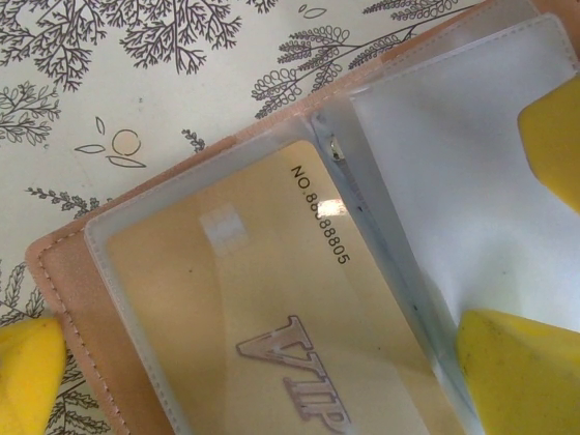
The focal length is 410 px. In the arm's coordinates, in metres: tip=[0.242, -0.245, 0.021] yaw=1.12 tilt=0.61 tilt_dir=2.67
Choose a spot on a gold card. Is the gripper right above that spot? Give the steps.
Gold card: pixel (265, 308)
Where the gripper would land: (259, 334)
Gap right in the picture: about 0.001 m
Gap up in the picture: about 0.007 m
Picture right, in the arm's axes = (cos(yaw), sin(yaw)) = (cos(1.12), sin(1.12)) = (0.436, 0.900)
Picture up, in the arm's axes = (-sin(yaw), cos(yaw)) = (-0.900, 0.436)
Move = gap right * picture right + gap up * picture up = 0.001 * (0.436, 0.900) + 0.007 * (-0.900, 0.436) = (-0.006, 0.004) m
Target = tip + move = (0.242, -0.245) + (-0.006, 0.004) = (0.236, -0.241) m
Distance to move = sqrt((-0.006)^2 + 0.004^2) = 0.007 m
Lined up (within 0.02 m)? 0.007 < 0.02, so yes
